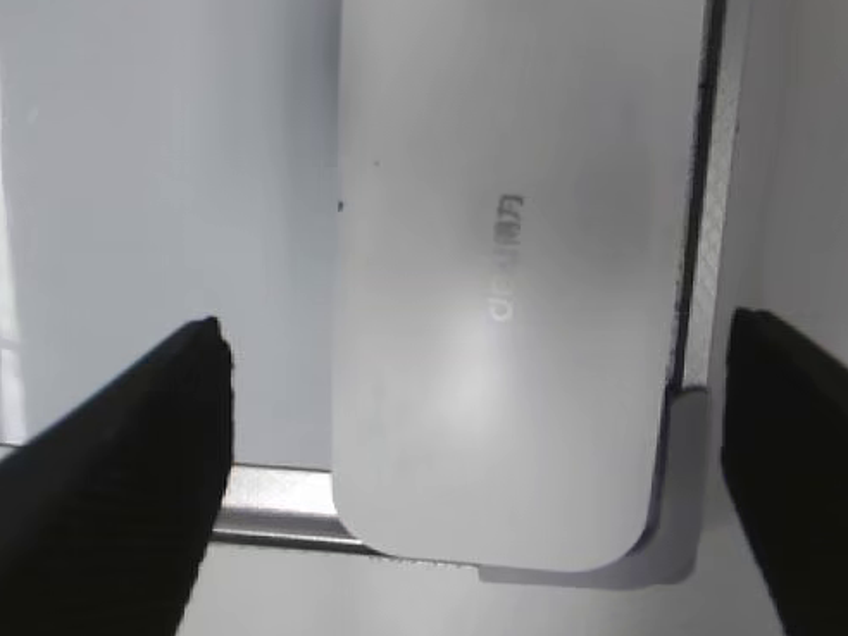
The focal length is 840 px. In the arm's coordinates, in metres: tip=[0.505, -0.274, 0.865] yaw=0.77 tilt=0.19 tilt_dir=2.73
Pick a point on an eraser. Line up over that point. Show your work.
Eraser: at (514, 216)
Spot straight below the gripper: (484, 291)
Error right in the image ≈ 0.005 m
Error up in the image ≈ 0.014 m
Image right, in the arm's axes = (cos(yaw), sin(yaw)) = (cos(0.77), sin(0.77)) = (0.718, 0.696)
Image up, in the arm's axes = (-sin(yaw), cos(yaw)) = (-0.696, 0.718)
Move = error right × image right + error up × image up = 0.005 × (0.718, 0.696) + 0.014 × (-0.696, 0.718) = (-0.006, 0.014) m
New position = tip + move = (0.505, -0.274) + (-0.006, 0.014) = (0.499, -0.260) m
Distance to move = √((-0.006)² + 0.014²) = 0.015 m
Lined up before moving (within 0.02 m)? 0.015 < 0.02, so yes
